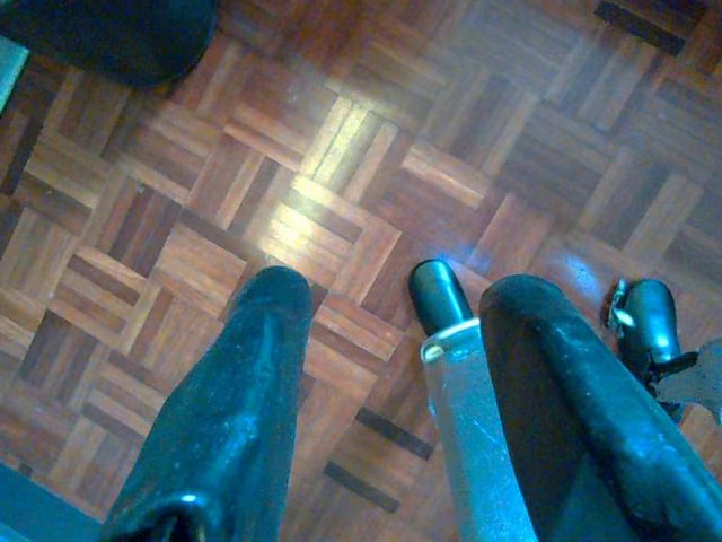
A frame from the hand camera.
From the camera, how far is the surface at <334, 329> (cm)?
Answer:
about 69.1 cm
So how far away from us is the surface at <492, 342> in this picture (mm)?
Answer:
about 98 mm
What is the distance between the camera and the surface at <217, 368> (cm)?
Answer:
about 6.2 cm
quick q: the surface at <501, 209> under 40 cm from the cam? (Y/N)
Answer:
N
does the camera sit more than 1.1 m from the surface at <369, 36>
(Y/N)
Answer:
N
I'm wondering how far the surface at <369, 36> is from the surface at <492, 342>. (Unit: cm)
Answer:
about 65.7 cm
